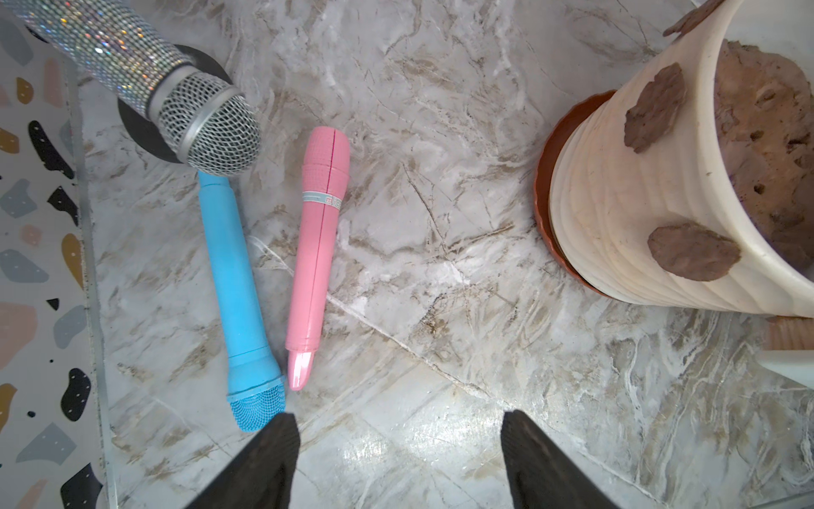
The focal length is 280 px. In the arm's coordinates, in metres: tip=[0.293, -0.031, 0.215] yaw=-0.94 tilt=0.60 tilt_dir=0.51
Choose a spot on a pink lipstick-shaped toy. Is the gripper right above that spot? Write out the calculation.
Pink lipstick-shaped toy: at (326, 165)
Spot straight below the gripper: (386, 342)
Offset right in the picture: about -0.057 m
Offset up in the picture: about 0.157 m
Picture right, in the arm's axes = (cos(yaw), sin(yaw)) = (cos(-0.94), sin(-0.94)) = (0.590, -0.808)
Picture up, in the arm's axes = (-sin(yaw), cos(yaw)) = (0.808, 0.590)
Move = offset right * picture right + offset up * picture up = -0.057 * (0.590, -0.808) + 0.157 * (0.808, 0.590) = (0.093, 0.139) m
New position = tip + move = (0.293, -0.031) + (0.093, 0.139) = (0.386, 0.108) m
Length of the move = sqrt(0.093^2 + 0.139^2) = 0.167 m
Lined up (within 0.02 m)? 0.167 >= 0.02, so no
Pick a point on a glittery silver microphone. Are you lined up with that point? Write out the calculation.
Glittery silver microphone: at (199, 110)
Spot straight below the gripper: (386, 342)
Offset right in the picture: about -0.100 m
Offset up in the picture: about 0.131 m
Picture right, in the arm's axes = (cos(yaw), sin(yaw)) = (cos(-0.94), sin(-0.94)) = (0.590, -0.808)
Picture up, in the arm's axes = (-sin(yaw), cos(yaw)) = (0.808, 0.590)
Move = offset right * picture right + offset up * picture up = -0.100 * (0.590, -0.808) + 0.131 * (0.808, 0.590) = (0.047, 0.158) m
New position = tip + move = (0.293, -0.031) + (0.047, 0.158) = (0.340, 0.127) m
Length of the move = sqrt(0.047^2 + 0.158^2) = 0.165 m
Lined up (within 0.02 m)? 0.165 >= 0.02, so no
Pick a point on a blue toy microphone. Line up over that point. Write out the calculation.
Blue toy microphone: at (255, 398)
Spot straight below the gripper: (386, 342)
Offset right in the picture: about -0.112 m
Offset up in the picture: about -0.037 m
Picture right, in the arm's axes = (cos(yaw), sin(yaw)) = (cos(-0.94), sin(-0.94)) = (0.590, -0.808)
Picture up, in the arm's axes = (-sin(yaw), cos(yaw)) = (0.808, 0.590)
Move = offset right * picture right + offset up * picture up = -0.112 * (0.590, -0.808) + (-0.037) * (0.808, 0.590) = (-0.096, 0.069) m
New position = tip + move = (0.293, -0.031) + (-0.096, 0.069) = (0.197, 0.038) m
Length of the move = sqrt((-0.096)^2 + 0.069^2) = 0.118 m
Lined up to begin with (within 0.02 m)? 0.118 >= 0.02, so no
